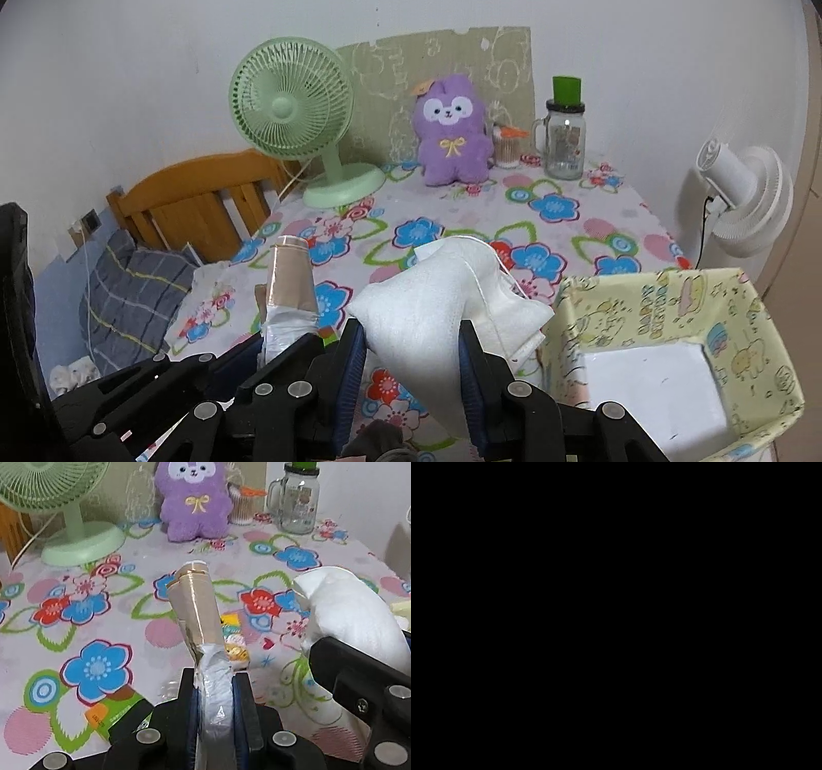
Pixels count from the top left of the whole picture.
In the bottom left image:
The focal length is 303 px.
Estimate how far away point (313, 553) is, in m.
0.53
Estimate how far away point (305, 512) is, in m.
0.56
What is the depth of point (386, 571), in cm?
48.3
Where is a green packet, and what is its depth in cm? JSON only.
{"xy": [115, 714], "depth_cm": 23.7}
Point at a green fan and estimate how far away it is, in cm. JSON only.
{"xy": [51, 474], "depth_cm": 36.5}
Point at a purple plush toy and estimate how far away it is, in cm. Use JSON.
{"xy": [195, 493], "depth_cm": 53.0}
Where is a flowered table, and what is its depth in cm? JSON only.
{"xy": [91, 611], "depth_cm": 39.2}
